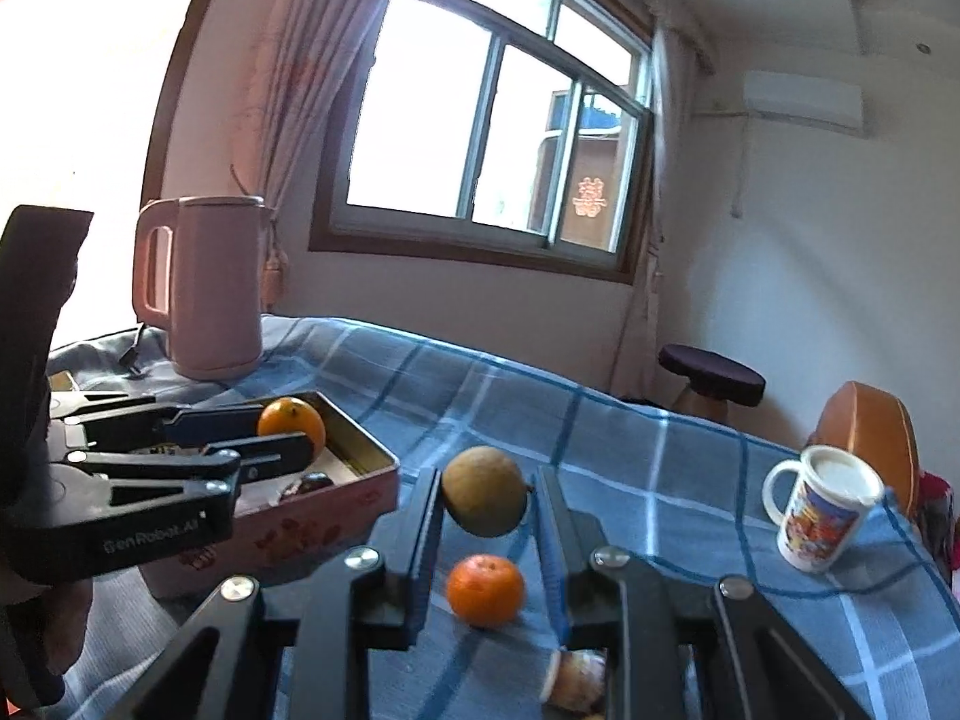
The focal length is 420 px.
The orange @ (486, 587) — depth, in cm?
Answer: It's 21.3 cm away.
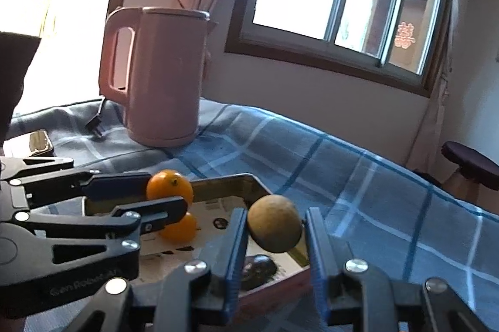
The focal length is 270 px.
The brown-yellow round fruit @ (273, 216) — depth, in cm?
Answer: It's 10.8 cm away.
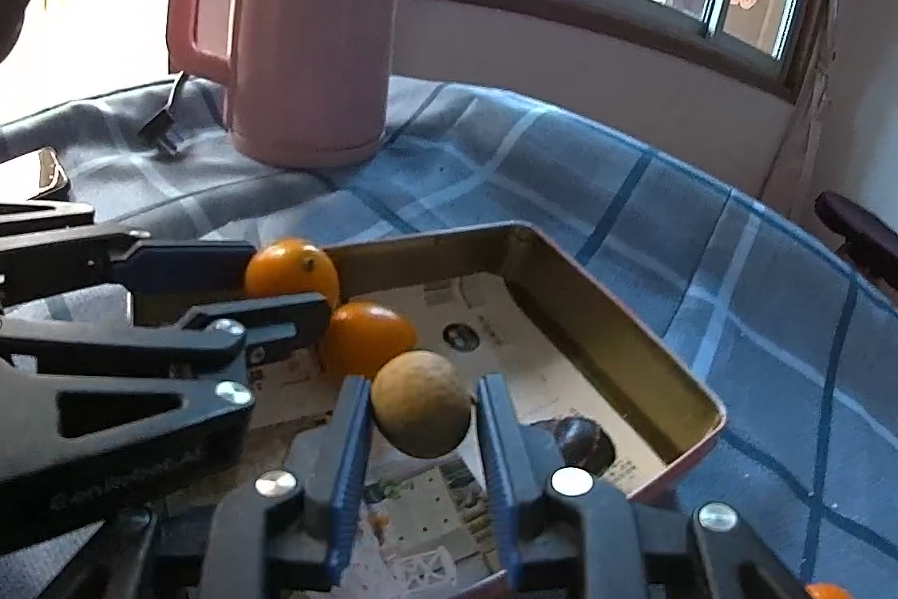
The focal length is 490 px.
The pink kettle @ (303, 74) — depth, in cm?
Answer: It's 34.0 cm away.
